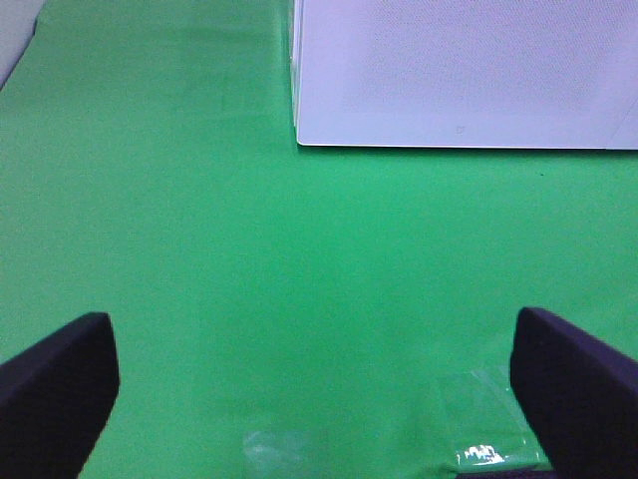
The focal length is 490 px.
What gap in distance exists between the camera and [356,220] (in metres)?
0.50

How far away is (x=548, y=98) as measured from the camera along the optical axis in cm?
52.2

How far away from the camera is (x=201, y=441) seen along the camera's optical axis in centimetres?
35.2

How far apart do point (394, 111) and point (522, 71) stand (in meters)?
0.13

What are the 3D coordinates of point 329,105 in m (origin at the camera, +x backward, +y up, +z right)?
(-0.513, 0.117, 0.013)

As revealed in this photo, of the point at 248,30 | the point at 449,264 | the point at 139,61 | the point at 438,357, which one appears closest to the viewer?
the point at 438,357

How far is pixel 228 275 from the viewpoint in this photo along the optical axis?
0.45m

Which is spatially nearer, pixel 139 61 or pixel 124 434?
pixel 124 434

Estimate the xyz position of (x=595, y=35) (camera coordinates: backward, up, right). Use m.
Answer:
(-0.470, 0.172, 0.263)

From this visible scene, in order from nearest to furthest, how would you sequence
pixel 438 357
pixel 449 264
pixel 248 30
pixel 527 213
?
pixel 438 357 → pixel 449 264 → pixel 527 213 → pixel 248 30

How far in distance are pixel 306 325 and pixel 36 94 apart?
17.86 inches

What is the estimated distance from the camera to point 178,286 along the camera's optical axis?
436mm

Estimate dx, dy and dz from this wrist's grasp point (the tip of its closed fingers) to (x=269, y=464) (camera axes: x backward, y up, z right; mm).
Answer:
(-224, -139, -33)

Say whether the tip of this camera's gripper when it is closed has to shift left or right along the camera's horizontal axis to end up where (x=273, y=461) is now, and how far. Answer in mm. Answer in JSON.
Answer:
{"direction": "left", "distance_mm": 30}

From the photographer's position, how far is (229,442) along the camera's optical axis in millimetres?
352

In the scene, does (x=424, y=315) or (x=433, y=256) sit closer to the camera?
(x=424, y=315)

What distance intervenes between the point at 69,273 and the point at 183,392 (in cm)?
15.8

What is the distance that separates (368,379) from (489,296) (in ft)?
0.46

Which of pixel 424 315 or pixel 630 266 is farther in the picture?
pixel 630 266

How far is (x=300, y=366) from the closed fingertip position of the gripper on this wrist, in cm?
28.5

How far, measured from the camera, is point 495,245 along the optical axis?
487mm

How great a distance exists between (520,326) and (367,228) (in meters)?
0.38

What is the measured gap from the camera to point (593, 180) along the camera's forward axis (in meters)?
0.56

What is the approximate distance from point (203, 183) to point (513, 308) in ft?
1.08

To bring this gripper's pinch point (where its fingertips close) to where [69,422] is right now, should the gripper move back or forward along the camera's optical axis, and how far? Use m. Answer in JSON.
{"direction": "back", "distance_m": 0.022}

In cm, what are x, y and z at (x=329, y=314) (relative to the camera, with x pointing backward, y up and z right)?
(-42.5, -8.4, 1.1)

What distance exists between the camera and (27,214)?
1.579 ft
